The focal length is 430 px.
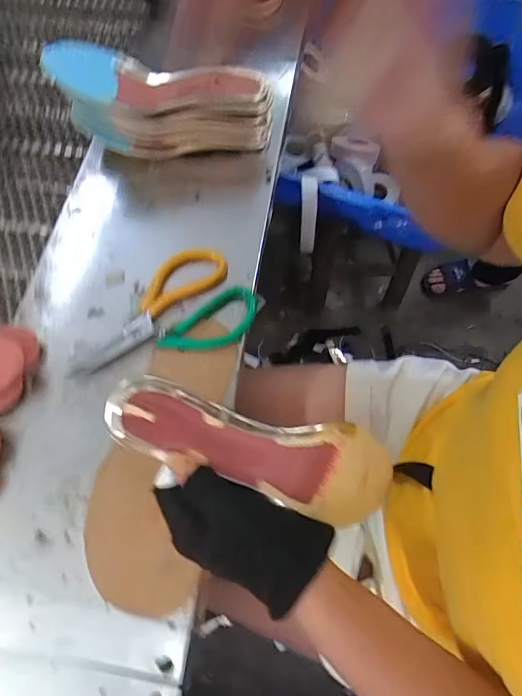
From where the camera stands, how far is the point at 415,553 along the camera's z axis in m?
0.38

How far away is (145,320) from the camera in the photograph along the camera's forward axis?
16.59 inches

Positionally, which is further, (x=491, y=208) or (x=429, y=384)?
(x=429, y=384)

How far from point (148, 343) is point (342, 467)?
218 millimetres

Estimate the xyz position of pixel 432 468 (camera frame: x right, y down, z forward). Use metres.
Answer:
(0.159, 0.111, 0.397)

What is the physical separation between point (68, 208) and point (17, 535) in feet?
1.12

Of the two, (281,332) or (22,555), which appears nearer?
(22,555)

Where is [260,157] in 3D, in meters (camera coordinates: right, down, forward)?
(-0.001, -0.234, 0.530)

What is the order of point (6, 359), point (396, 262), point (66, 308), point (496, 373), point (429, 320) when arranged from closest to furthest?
point (6, 359)
point (66, 308)
point (496, 373)
point (396, 262)
point (429, 320)

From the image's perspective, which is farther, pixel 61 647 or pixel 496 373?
pixel 496 373

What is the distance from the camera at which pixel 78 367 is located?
409 millimetres

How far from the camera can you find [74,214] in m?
0.49

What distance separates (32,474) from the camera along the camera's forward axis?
1.254 ft

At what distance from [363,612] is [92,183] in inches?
19.70

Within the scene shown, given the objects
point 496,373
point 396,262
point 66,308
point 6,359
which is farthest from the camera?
point 396,262

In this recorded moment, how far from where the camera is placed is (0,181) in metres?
0.54

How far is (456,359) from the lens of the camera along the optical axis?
1.20 meters

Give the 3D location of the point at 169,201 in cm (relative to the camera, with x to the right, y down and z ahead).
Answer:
(-12.3, -19.6, 57.5)

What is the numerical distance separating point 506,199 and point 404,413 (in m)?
0.25

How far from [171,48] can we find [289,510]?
716mm

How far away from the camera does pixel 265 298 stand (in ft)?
3.95

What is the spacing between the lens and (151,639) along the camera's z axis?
13.04 inches

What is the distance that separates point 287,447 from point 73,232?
34.9 cm
